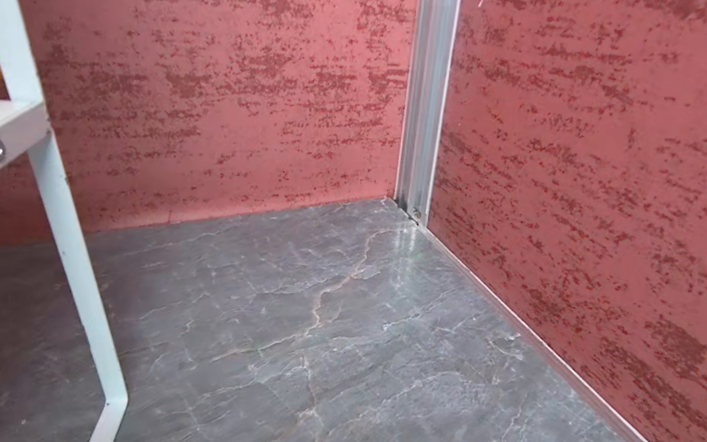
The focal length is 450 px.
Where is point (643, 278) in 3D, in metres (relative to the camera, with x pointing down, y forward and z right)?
(0.039, 0.304, 0.209)

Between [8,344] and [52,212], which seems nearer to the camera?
[52,212]

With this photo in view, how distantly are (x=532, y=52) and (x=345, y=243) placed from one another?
0.226 m

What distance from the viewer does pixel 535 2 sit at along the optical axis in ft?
1.237

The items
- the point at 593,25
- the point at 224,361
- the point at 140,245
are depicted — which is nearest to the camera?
the point at 224,361

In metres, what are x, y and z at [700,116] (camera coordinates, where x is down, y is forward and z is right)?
(-0.058, 0.264, 0.212)

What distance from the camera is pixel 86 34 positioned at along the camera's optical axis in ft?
1.277

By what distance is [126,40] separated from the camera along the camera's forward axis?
400 millimetres

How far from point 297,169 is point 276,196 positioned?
3.6 centimetres

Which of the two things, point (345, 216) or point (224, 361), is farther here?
point (345, 216)

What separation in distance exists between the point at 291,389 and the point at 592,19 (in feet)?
1.055

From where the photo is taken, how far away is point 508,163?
1.390ft

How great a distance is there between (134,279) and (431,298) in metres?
0.239

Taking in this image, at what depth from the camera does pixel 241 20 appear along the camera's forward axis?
0.428 m

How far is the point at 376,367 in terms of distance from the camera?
0.985 feet

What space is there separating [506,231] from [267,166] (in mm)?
256

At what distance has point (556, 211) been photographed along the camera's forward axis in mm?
375

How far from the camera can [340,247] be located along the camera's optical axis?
424mm

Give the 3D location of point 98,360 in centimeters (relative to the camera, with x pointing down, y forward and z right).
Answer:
(7.2, 24.9, -13.8)

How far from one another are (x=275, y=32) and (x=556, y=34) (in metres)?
0.249

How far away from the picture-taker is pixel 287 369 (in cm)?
29.5

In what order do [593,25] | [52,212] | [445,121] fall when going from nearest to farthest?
[52,212] < [593,25] < [445,121]

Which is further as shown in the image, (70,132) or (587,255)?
(70,132)
